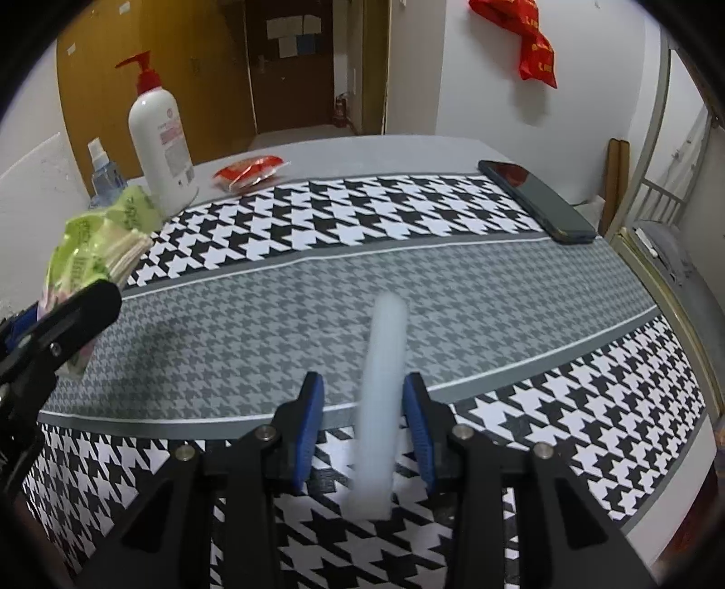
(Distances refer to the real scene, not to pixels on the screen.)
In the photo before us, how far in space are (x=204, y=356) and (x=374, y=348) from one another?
97mm

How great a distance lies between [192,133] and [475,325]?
184.7 cm

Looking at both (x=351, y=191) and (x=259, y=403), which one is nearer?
(x=259, y=403)

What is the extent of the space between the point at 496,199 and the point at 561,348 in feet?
0.60

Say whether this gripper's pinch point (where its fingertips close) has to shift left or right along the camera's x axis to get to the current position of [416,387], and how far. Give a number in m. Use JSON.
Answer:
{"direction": "right", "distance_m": 0.020}

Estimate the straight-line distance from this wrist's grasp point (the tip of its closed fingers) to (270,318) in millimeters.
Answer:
68

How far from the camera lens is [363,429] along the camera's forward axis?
0.11 m

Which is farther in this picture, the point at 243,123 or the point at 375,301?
the point at 243,123

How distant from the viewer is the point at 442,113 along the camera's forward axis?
962 mm

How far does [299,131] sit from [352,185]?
347.1cm

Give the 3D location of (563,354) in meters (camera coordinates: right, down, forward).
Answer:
(0.124, 0.028, 0.138)

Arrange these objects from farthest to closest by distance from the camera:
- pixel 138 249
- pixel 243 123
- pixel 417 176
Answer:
pixel 243 123, pixel 417 176, pixel 138 249

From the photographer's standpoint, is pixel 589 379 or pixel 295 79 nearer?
pixel 589 379

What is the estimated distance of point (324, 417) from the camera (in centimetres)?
12.0

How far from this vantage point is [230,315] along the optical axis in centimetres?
15.8

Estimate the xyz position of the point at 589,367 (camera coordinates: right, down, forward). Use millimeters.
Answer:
(145, 38, 131)

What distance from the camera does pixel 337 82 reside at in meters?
2.62

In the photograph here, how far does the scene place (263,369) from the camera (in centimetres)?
13.6

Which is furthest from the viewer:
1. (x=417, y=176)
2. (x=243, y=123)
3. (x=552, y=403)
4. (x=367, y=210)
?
(x=243, y=123)

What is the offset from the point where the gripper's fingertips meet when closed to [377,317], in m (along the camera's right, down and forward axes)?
(0.006, -0.032, 0.014)

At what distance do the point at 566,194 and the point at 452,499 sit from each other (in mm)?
2002

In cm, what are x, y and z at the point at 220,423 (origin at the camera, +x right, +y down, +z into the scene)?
(-7.0, 5.7, 11.5)

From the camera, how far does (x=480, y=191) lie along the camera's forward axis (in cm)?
26.3

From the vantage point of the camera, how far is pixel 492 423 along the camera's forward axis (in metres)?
0.12

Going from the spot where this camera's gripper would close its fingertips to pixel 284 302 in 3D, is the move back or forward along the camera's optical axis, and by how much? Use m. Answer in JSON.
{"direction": "forward", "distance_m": 0.035}

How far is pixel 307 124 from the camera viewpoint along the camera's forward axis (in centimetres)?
301.7

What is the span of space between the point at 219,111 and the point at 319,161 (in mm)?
2202
